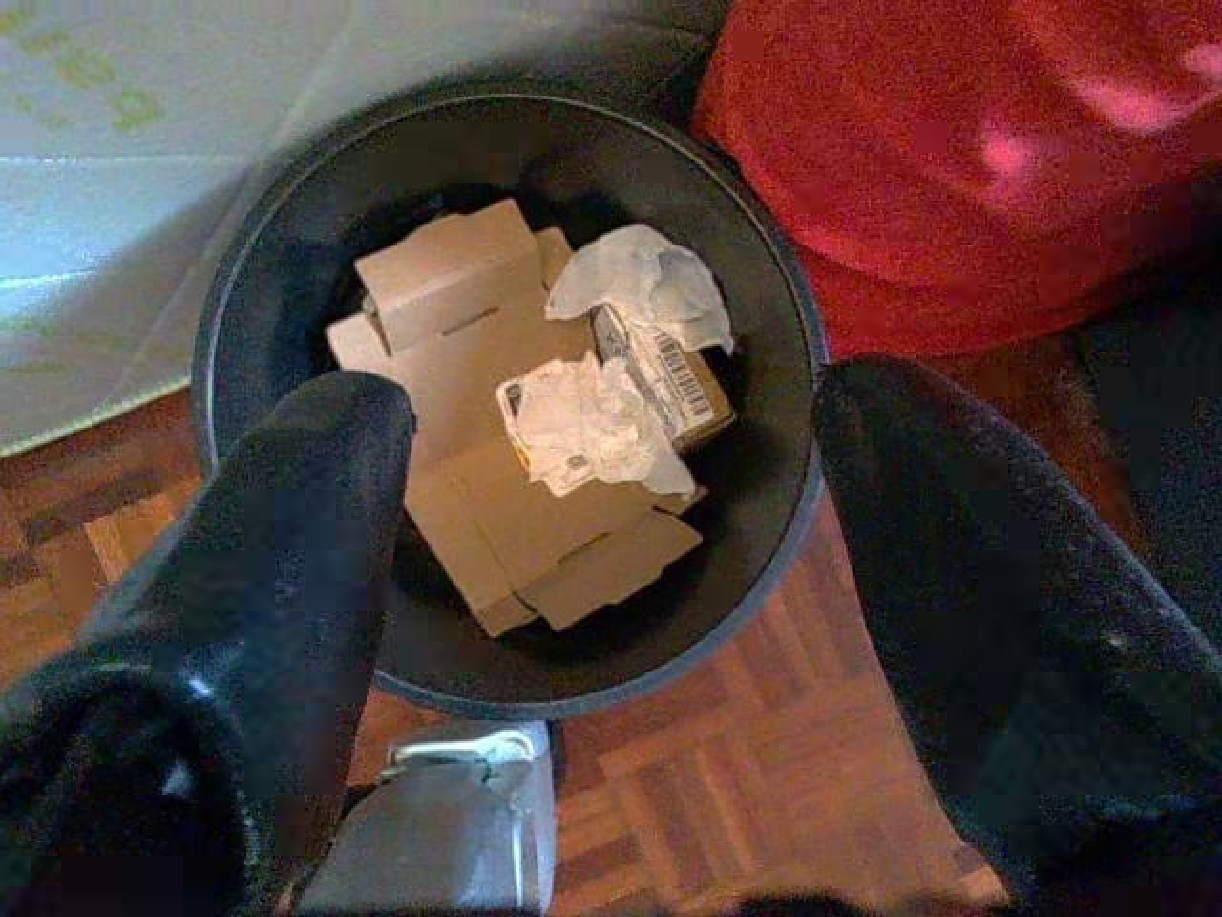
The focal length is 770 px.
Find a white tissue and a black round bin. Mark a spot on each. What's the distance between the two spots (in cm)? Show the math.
White tissue: pixel (634, 272), depth: about 45.0 cm
Black round bin: pixel (587, 167), depth: about 40.9 cm
Gap across the image: about 5.4 cm
Depth gap = 45.0 - 40.9 = 4.1 cm
Total distance = sqrt(gap across the image^2 + depth gap^2) = sqrt(5.4^2 + 4.1^2) = 6.8 cm
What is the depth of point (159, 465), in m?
0.633
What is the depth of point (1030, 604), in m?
0.061
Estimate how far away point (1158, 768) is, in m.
0.054
